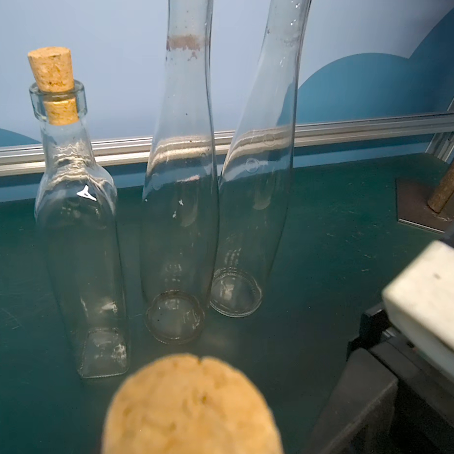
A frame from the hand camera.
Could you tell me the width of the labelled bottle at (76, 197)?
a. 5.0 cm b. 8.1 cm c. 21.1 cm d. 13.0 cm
a
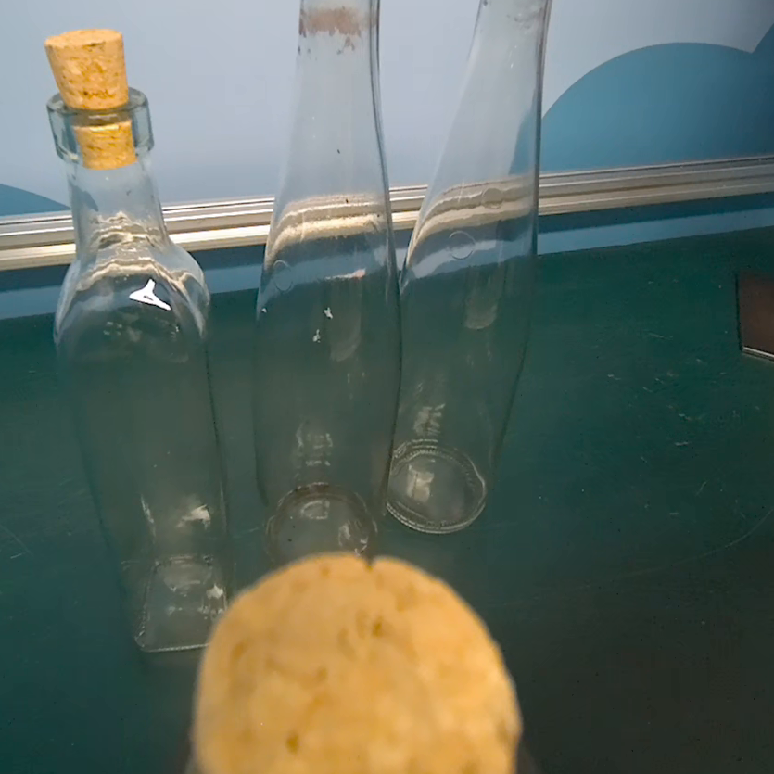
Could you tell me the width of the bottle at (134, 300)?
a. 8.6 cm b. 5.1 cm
b
